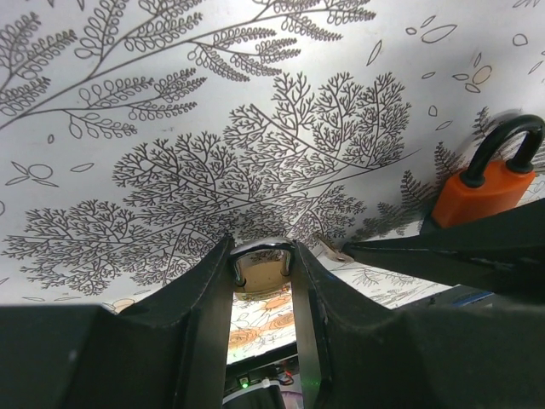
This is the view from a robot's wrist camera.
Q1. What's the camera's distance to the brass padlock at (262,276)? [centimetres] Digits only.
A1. 15.9

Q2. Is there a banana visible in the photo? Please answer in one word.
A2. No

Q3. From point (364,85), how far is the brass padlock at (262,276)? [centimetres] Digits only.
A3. 9.5

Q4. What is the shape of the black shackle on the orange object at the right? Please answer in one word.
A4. Curved

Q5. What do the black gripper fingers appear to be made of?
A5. The black gripper fingers appear to be made of plastic.

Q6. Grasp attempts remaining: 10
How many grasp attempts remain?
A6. There are 10 grasp attempts remaining.

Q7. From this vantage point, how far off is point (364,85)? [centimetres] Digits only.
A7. 10.6

